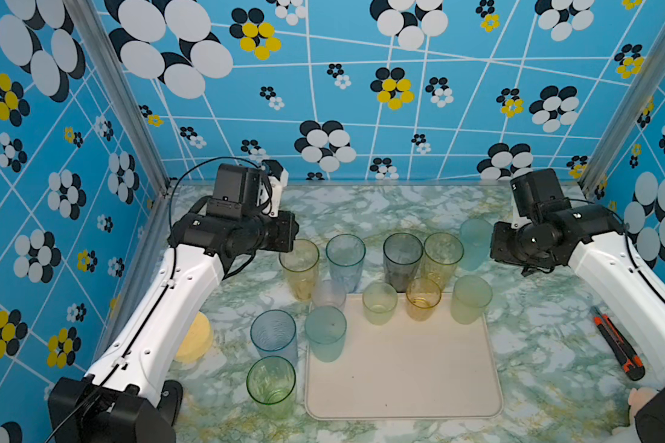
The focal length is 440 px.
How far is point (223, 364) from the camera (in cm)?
90.9
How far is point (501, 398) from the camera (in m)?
0.849
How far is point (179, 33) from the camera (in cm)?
94.5
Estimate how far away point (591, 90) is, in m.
1.045
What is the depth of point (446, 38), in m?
0.953
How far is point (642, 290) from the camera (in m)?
0.495
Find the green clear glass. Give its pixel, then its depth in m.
(275, 402), 0.725 m
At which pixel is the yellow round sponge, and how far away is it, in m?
(195, 341), 0.914 m
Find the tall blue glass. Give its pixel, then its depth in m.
(343, 250), 0.972 m
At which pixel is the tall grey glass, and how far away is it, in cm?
(403, 250), 98.3 cm
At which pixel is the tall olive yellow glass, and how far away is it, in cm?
(441, 264), 90.2 cm
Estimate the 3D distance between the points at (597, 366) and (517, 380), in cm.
16.7
